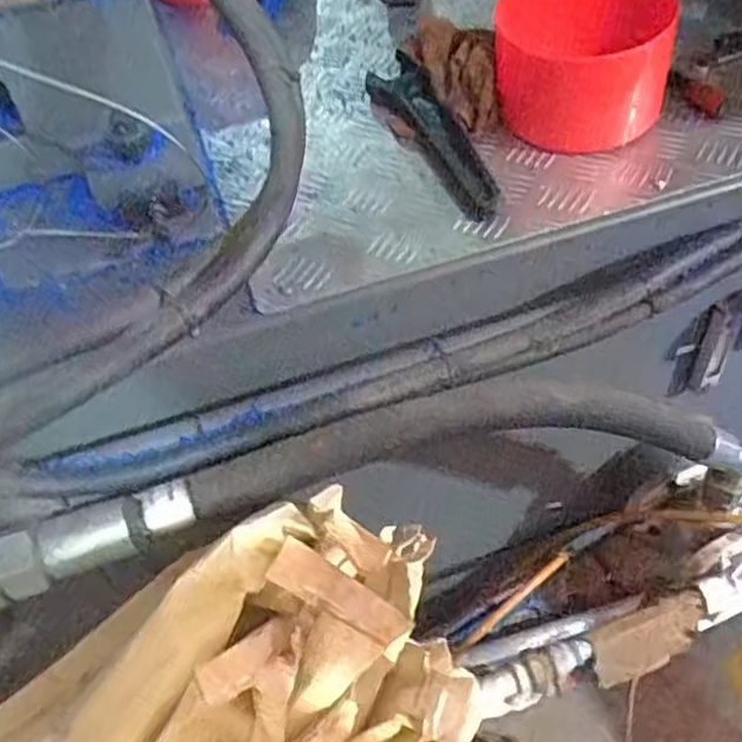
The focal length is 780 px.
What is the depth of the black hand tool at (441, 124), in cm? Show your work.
Edges: (370, 70), (492, 218)
True size parallel to the image plane ≈ 19.6 cm
Size in the image = sqrt((492 - 370)^2 + (218 - 70)^2) = 192 px
Depth = focal length * true size / size in the image = 780 * 19.6 / 192 = 79.6 cm
